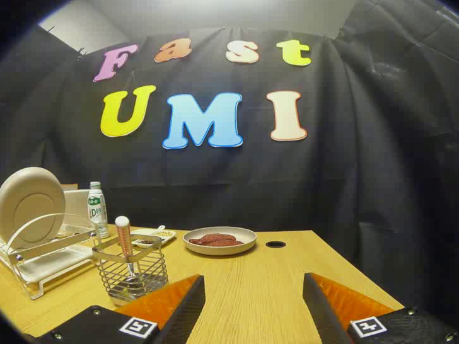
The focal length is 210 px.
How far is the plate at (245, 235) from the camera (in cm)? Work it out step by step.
True span ≈ 18.5 cm
Edge pixels: (183, 241), (255, 241)
Span in the image = 255 - 183 = 72 px
Distance from the camera = focal length · true span / span in the image = 210 · 18.5 / 72 = 54.0 cm
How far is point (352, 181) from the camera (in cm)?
84.2
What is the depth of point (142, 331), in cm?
5.9
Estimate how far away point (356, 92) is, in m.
0.808
